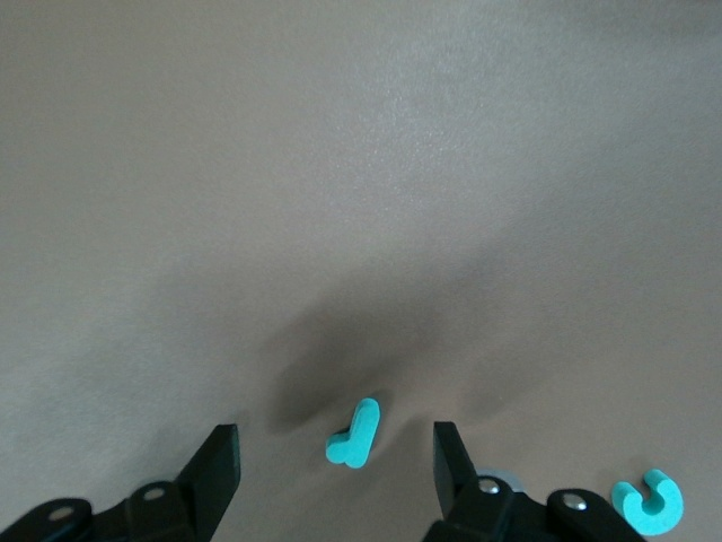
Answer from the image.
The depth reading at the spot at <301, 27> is 16 centimetres.
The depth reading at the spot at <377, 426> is 17 centimetres.
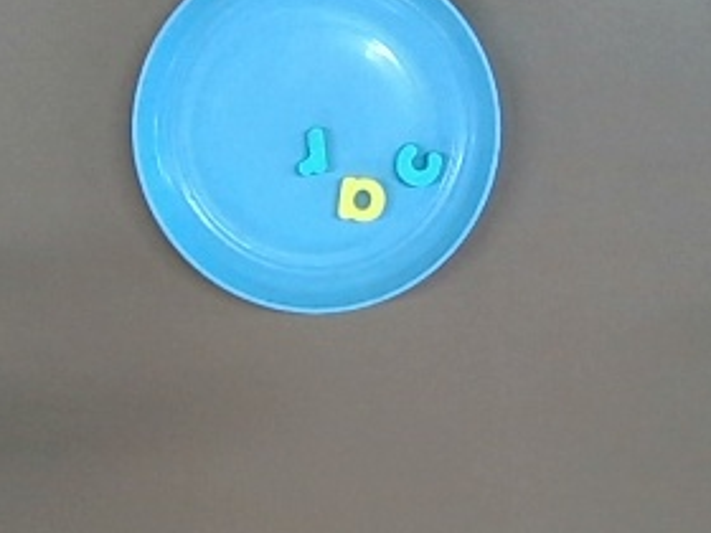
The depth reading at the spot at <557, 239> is 57 centimetres.
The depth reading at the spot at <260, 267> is 55 centimetres.
